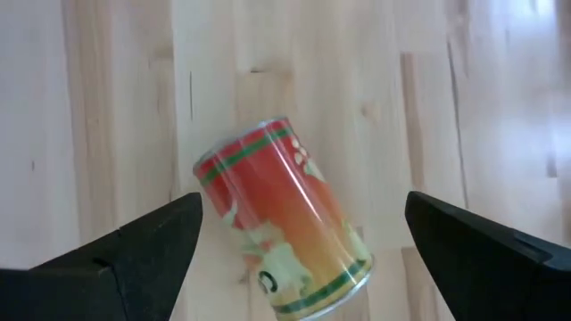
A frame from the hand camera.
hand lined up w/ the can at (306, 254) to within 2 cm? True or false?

False

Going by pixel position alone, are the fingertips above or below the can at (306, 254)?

Above

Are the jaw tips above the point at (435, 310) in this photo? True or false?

True

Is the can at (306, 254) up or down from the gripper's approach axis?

Down

